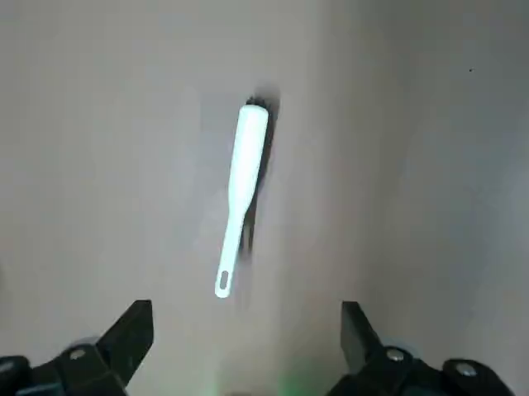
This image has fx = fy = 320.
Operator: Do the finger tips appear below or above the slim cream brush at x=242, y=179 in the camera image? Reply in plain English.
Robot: In the camera image, the finger tips are below the slim cream brush at x=242, y=179.
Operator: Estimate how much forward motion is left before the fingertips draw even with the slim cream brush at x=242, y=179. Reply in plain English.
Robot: Depth-wise, along the approach, the slim cream brush at x=242, y=179 lies in front of the fingers by 30.0 centimeters.
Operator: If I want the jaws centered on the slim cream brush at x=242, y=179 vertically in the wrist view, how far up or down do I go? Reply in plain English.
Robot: To line the gripper up with the slim cream brush at x=242, y=179 in its own frame, it must move 4.5 centimeters up.
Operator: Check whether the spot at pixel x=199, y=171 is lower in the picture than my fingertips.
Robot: No.
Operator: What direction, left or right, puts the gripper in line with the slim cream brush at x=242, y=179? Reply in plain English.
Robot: Relative to the end effector, the slim cream brush at x=242, y=179 falls on the left.
